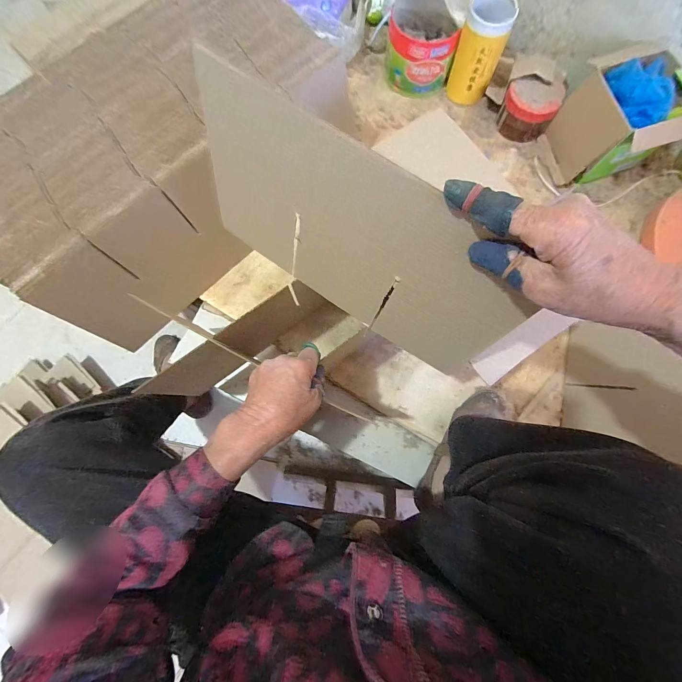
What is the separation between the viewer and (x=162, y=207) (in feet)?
1.382

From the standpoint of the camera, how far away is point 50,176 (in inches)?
15.50

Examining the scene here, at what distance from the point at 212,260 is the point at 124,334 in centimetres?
17.3

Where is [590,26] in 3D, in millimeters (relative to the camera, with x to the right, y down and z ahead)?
(410, -518, 522)

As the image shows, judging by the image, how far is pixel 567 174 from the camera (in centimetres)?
57.2

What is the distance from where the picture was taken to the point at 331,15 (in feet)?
1.982

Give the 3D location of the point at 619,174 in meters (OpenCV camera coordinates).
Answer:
(0.504, -0.303, 0.576)

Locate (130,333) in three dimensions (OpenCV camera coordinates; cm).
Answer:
(-32.1, -1.2, 48.3)

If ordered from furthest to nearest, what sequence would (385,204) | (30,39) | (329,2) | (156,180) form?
(329,2) → (30,39) → (156,180) → (385,204)

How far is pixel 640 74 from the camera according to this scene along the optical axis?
467 mm

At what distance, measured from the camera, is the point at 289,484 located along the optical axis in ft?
2.264

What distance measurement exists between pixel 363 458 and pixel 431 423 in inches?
4.92

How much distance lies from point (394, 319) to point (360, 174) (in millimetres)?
151

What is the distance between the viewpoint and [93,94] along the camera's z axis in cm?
41.8

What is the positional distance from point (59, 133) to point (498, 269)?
0.552m

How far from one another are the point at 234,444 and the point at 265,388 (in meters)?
0.058

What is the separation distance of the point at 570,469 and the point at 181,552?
0.995 ft

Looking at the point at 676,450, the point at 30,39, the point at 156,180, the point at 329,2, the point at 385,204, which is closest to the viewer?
the point at 385,204

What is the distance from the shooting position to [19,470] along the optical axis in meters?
0.314

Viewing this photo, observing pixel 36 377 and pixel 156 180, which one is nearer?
pixel 156 180

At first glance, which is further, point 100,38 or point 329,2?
point 329,2

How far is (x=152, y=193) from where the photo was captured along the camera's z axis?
0.403 m

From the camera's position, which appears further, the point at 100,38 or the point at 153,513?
the point at 100,38
